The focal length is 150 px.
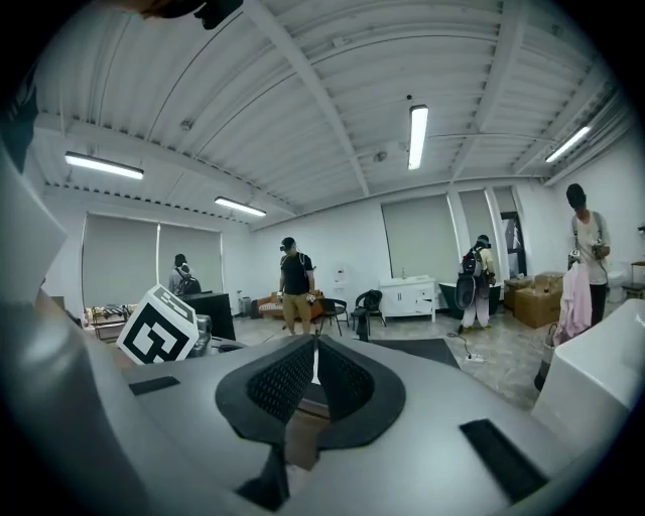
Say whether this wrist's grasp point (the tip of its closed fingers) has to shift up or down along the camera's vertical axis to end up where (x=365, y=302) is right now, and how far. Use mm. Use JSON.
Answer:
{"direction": "down", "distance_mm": 755}

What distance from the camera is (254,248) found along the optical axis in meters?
4.63

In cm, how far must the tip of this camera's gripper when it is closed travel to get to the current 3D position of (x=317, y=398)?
47.3

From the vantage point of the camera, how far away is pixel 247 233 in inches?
180.88

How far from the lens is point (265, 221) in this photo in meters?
4.35

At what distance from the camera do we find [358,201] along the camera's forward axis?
11.200 feet

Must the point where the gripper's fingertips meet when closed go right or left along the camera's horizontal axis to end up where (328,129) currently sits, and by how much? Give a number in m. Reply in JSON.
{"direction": "right", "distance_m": 0.104}

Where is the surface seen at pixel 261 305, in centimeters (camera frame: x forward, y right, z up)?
(379.1, -154.7, -123.2)

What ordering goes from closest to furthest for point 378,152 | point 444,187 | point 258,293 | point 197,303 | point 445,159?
point 197,303 → point 378,152 → point 445,159 → point 444,187 → point 258,293

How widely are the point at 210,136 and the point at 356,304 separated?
3.40 meters

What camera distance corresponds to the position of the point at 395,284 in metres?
2.57

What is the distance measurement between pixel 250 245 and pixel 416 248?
4655 mm

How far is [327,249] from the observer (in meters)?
3.67

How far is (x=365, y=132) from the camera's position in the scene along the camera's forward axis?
5.331 ft

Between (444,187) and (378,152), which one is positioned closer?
(378,152)

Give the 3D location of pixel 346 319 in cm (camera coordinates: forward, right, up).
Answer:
(316.0, 56.1, -132.1)

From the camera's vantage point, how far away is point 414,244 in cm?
297.6

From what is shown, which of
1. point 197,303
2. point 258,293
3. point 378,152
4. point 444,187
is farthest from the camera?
point 258,293

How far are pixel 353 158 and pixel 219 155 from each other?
1.93 m

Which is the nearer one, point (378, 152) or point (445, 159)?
point (378, 152)

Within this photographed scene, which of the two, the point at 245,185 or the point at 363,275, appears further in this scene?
the point at 363,275

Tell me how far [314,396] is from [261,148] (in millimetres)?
2507

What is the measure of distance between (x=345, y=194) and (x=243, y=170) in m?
2.17

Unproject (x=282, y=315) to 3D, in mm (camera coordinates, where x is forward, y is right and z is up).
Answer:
(3666, -948, -1434)

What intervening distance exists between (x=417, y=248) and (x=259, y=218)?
4.26 meters

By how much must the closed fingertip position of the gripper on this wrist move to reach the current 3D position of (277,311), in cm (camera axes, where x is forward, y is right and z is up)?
(344.1, -103.2, -123.5)

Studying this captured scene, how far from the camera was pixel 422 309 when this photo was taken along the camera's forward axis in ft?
7.75
